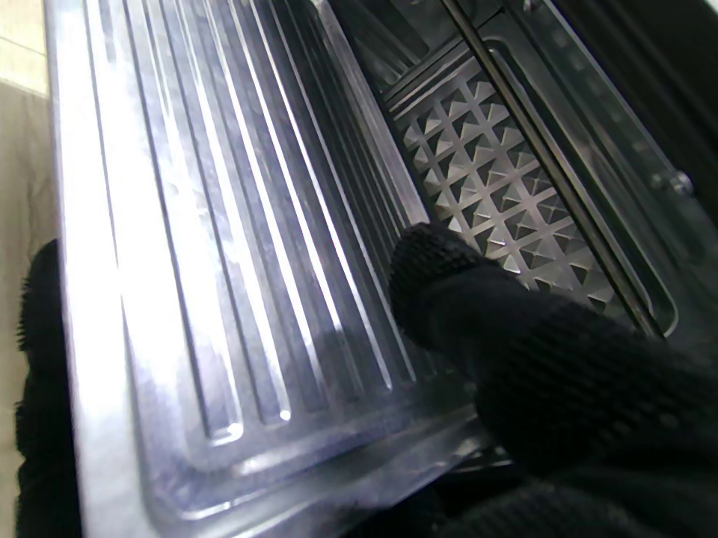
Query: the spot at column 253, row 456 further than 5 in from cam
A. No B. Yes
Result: A
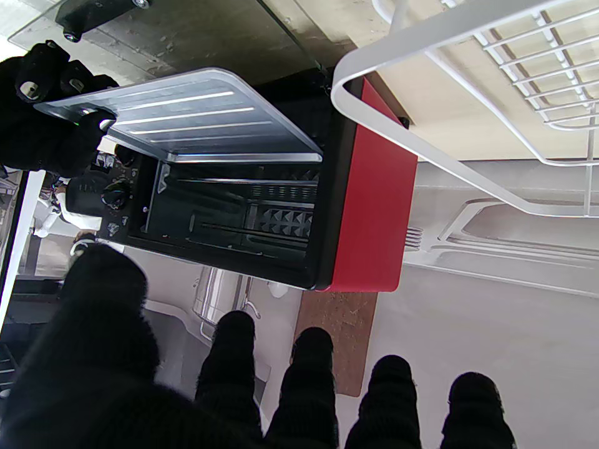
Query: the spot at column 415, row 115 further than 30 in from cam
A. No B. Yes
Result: A
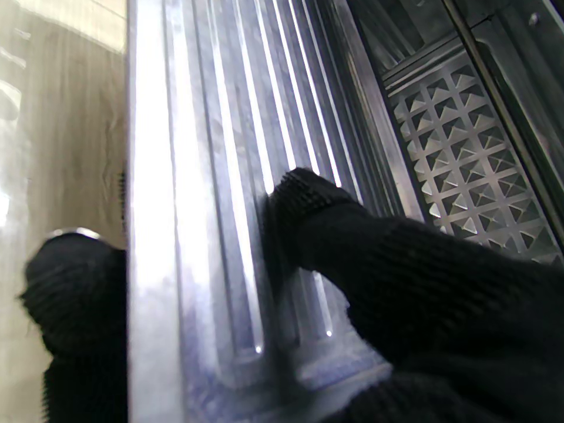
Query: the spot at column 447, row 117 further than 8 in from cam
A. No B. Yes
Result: B
